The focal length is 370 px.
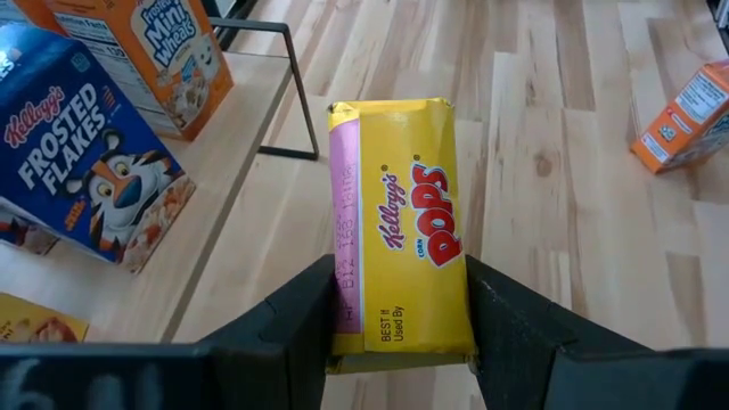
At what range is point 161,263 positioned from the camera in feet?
0.776

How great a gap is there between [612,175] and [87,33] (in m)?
0.499

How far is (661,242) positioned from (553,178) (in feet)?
0.407

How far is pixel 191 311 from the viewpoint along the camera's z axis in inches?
14.64

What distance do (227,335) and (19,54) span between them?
6.97 inches

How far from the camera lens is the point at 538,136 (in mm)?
460

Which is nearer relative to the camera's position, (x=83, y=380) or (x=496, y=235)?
(x=83, y=380)

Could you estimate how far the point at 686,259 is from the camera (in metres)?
0.370

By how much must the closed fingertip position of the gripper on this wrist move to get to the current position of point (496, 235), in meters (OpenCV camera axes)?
(0.129, 0.010, 0.286)

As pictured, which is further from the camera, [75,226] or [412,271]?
[75,226]

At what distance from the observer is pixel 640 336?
33.6cm

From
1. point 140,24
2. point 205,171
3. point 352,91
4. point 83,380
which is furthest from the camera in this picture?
point 352,91

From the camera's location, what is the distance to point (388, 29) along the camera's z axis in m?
0.584

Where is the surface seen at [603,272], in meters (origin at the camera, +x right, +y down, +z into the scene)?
(0.238, 0.065, 0.368)

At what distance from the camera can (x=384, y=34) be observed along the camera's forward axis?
578mm

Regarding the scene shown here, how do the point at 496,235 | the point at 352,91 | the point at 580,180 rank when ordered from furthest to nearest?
the point at 352,91 > the point at 580,180 > the point at 496,235

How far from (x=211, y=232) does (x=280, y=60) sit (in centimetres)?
17.4

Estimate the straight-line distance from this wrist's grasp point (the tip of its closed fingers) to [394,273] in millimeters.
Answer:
26

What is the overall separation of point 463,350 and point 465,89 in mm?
481

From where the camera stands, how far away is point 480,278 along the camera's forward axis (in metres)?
0.087

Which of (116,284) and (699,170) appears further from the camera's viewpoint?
(699,170)

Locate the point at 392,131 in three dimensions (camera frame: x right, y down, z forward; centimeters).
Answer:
(0.7, -2.0, 9.5)

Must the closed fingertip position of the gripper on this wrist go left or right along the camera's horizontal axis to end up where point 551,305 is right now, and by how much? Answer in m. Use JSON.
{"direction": "right", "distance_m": 0.026}

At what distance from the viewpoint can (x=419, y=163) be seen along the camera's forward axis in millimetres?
92

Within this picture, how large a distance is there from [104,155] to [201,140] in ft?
0.336

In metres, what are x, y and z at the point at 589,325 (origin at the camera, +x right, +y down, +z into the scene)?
(0.039, 0.021, 0.065)

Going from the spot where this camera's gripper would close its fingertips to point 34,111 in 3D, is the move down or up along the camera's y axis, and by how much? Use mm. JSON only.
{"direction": "up", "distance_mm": 60}
